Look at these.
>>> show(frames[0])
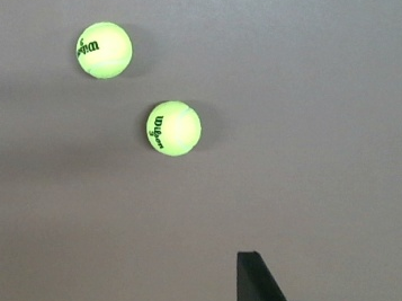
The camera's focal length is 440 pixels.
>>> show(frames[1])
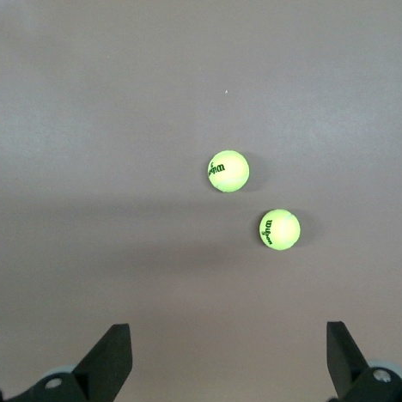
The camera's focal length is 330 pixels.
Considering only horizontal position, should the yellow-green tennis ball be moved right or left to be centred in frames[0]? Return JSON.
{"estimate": "right"}
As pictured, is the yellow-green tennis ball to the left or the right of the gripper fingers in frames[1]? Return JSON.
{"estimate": "right"}
